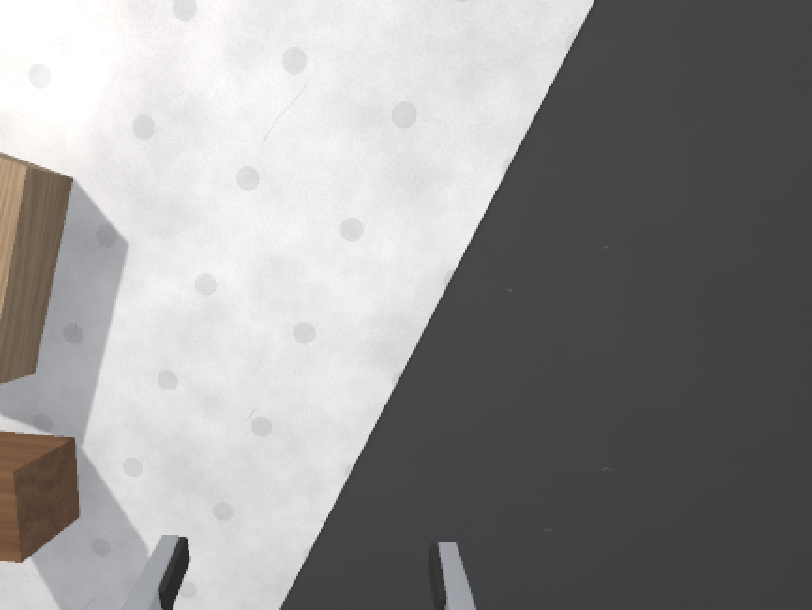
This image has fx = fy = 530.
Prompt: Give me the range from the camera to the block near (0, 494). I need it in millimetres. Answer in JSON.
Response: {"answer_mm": 236}

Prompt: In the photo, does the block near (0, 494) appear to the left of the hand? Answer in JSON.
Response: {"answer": true}

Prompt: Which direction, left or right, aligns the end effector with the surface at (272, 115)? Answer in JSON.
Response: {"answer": "left"}

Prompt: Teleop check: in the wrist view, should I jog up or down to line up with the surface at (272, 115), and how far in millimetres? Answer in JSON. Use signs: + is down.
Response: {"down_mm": -106}

